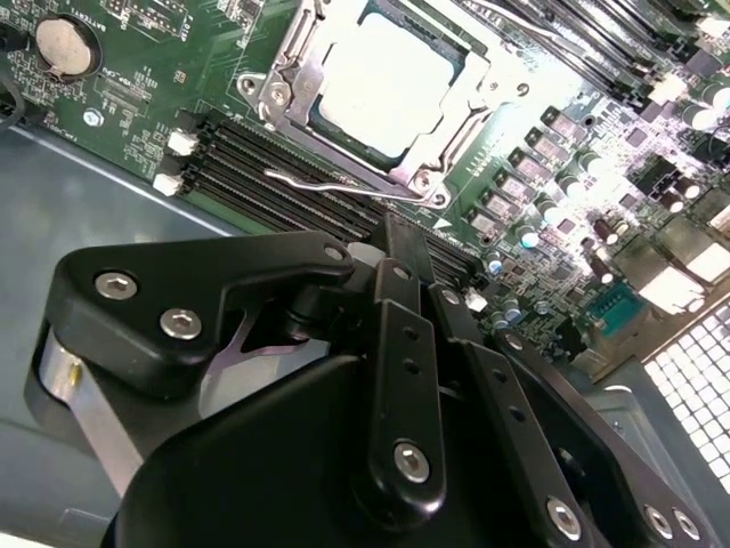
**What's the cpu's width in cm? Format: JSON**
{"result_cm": 4.5}

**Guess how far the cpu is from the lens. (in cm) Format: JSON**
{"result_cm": 17.5}

